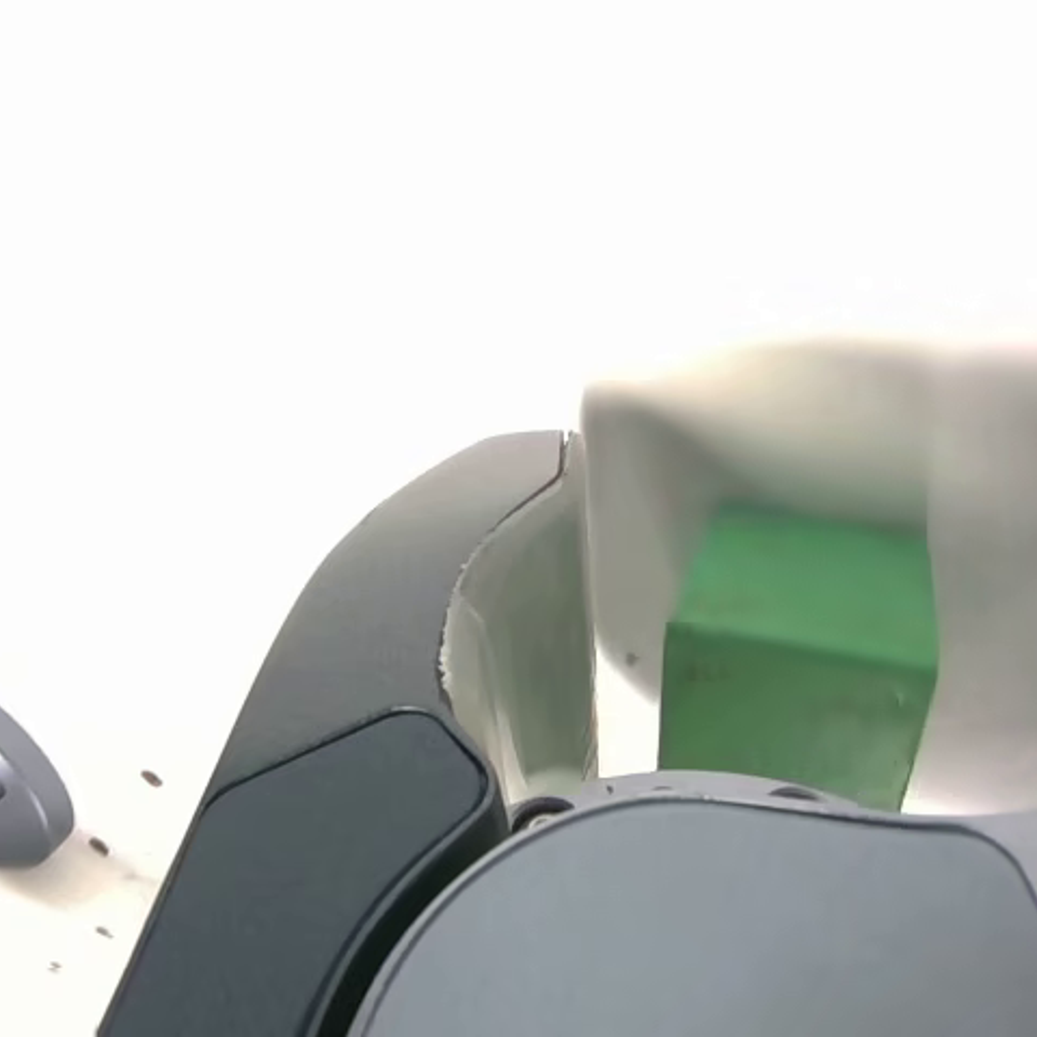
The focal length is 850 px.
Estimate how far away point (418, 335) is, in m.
0.165
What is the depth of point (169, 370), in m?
0.190
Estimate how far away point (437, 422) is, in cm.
17.4
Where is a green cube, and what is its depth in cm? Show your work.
Pixel: (800, 653)
Edge pixels: (668, 630), (934, 678)
Size in pixels = √((934 - 668)² + (678 - 630)²) = 270 px
Real size ≈ 3.9 cm
Distance = focal length × real size / size in pixels = 850 × 3.9 / 270 = 12.3 cm
